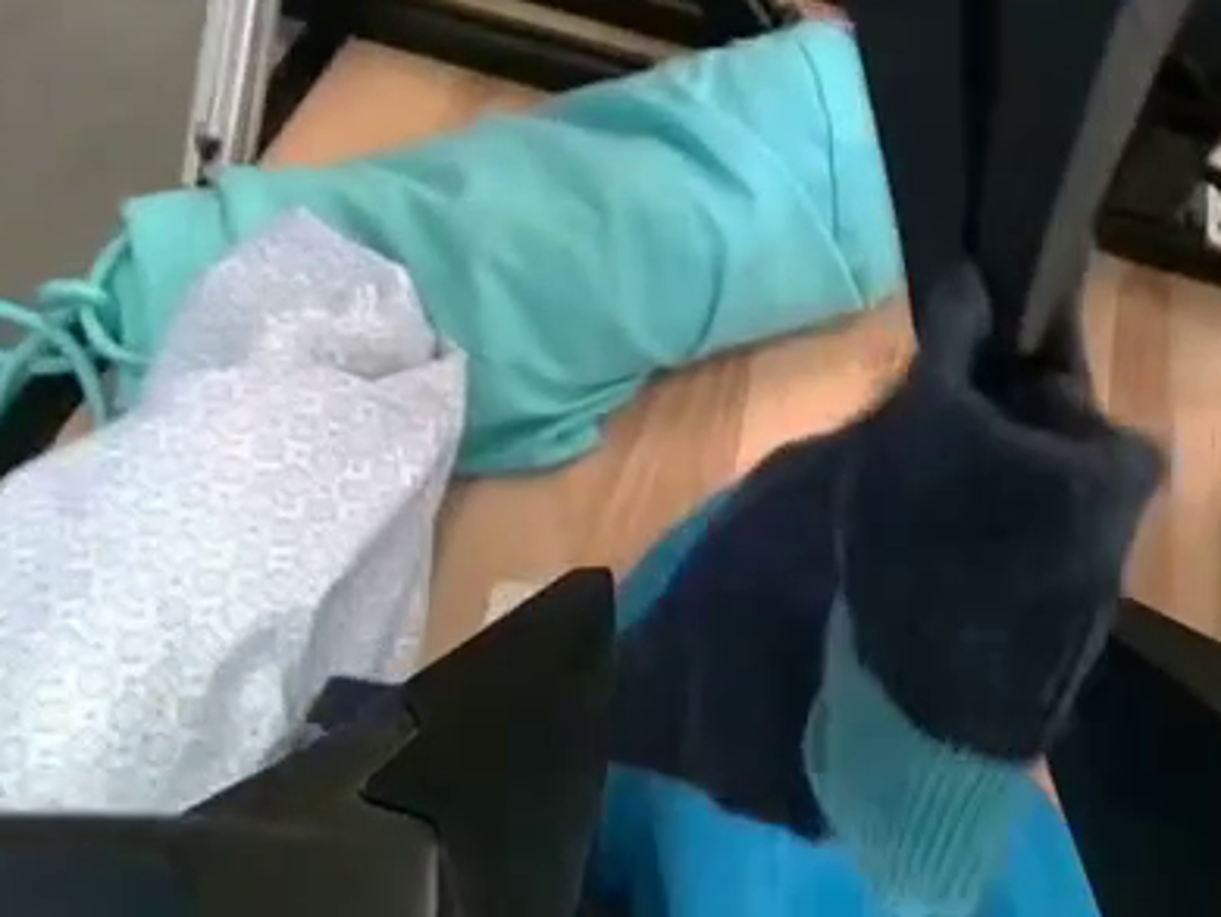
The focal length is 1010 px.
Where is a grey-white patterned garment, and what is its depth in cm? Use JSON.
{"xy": [92, 652], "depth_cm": 23.4}
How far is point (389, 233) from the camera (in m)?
0.338
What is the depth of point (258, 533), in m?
0.254
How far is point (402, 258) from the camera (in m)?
0.335
